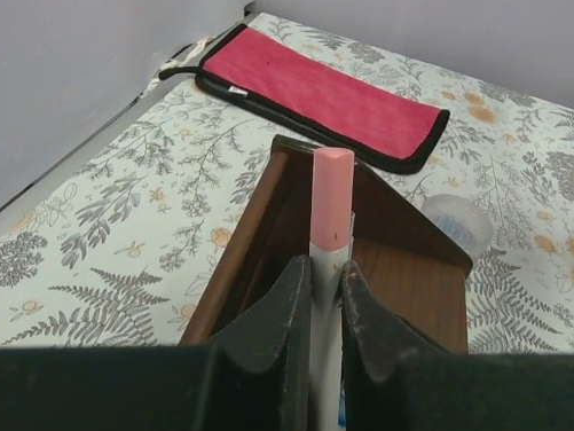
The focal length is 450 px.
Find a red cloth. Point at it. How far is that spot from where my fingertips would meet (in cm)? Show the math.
Where the fingertips would meet: pixel (323, 267), depth ≈ 14.9 cm
Red cloth: pixel (388, 123), depth ≈ 52.7 cm
Forward = object depth - fingertip depth = 52.7 - 14.9 = 37.8 cm
Right of the fingertips ≈ 7.3 cm
Down from the fingertips ≈ -12.3 cm
Straight-line distance = sqrt(forward^2 + right^2 + down^2) = sqrt(37.8^2 + 7.3^2 + (-12.3)^2) = 40.4 cm
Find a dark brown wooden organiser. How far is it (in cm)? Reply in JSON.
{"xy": [414, 268], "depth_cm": 25.7}
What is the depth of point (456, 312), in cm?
24.1
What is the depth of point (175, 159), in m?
0.418
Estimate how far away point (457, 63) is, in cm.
71.7
